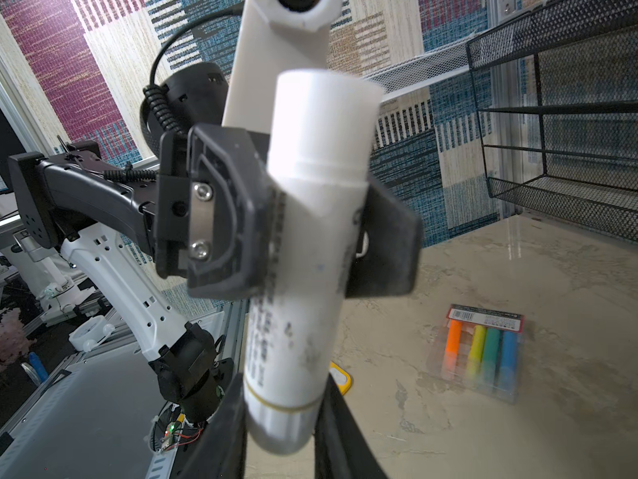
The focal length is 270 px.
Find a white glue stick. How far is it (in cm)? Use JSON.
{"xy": [327, 103], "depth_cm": 5.3}
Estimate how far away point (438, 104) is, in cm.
62.7
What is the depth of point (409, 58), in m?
0.594
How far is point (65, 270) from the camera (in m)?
1.133
